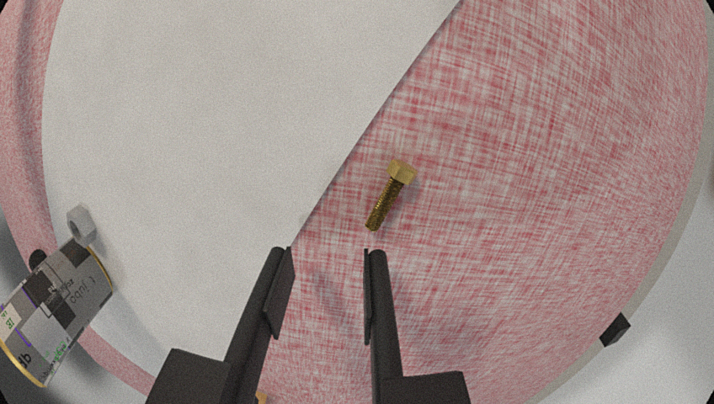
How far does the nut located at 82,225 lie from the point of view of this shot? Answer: 10 cm.
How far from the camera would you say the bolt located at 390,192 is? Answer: 9 cm.
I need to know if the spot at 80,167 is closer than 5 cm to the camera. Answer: No.
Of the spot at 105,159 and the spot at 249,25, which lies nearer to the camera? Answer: The spot at 249,25.
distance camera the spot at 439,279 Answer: 12 cm.
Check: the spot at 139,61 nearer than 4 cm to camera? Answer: No.
